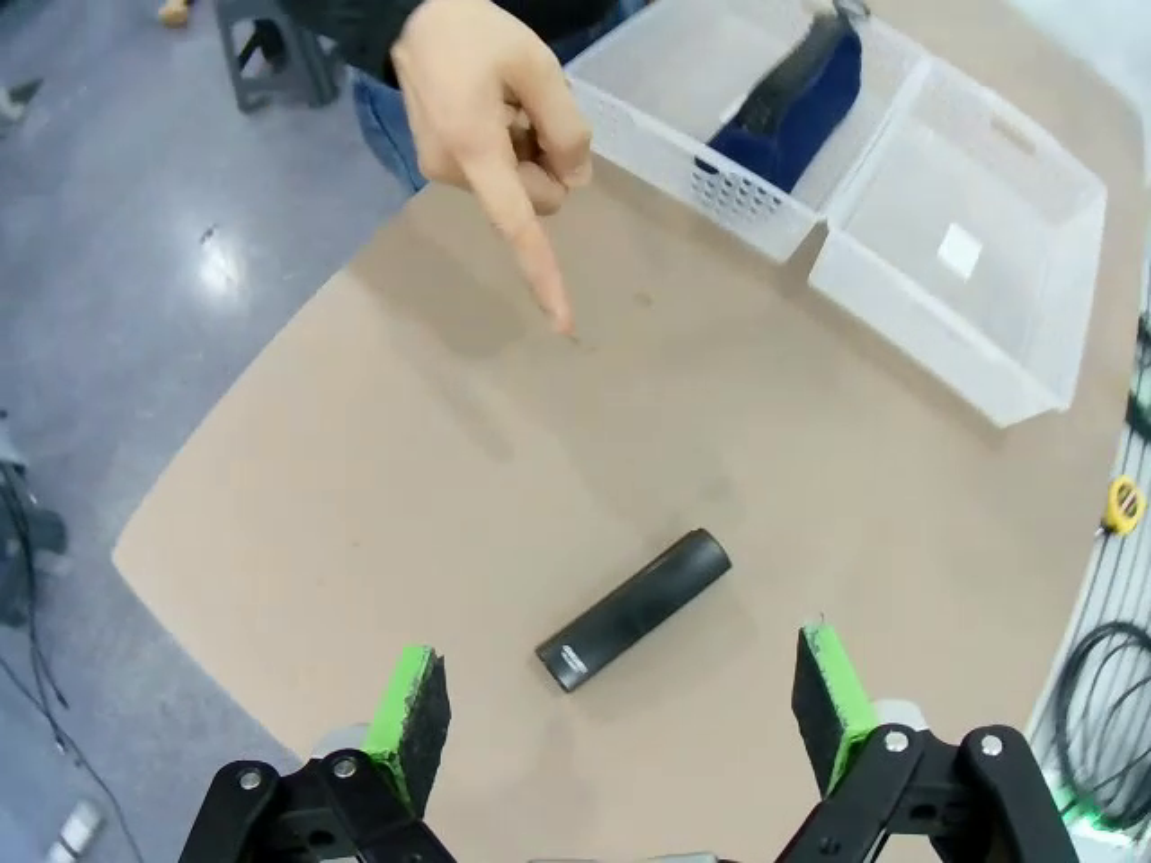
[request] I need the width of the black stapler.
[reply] 2.9cm wide.
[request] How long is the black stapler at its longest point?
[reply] That's around 11.2cm.
